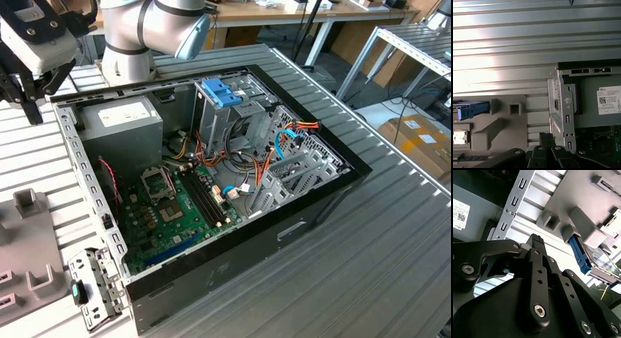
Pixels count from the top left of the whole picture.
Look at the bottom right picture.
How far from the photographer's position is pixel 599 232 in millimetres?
224

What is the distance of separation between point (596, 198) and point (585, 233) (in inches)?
5.63

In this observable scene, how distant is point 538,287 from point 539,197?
0.965ft

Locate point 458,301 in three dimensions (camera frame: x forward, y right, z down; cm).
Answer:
(6.4, -3.8, 2.3)

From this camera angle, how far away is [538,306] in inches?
2.64

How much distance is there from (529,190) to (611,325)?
310 mm

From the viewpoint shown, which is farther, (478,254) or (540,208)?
(540,208)

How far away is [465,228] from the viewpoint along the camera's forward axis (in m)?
0.200

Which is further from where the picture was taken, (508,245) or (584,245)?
(584,245)

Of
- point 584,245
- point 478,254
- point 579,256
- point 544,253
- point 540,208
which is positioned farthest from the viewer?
point 540,208

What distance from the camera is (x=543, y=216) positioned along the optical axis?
349 millimetres

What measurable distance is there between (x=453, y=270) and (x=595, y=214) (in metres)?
0.355

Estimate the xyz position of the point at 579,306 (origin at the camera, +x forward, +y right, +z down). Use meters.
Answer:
(0.082, 0.025, 0.030)

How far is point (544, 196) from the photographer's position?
32.8cm

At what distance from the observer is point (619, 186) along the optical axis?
315 millimetres

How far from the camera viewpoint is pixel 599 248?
0.353 m

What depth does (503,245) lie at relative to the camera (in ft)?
0.346
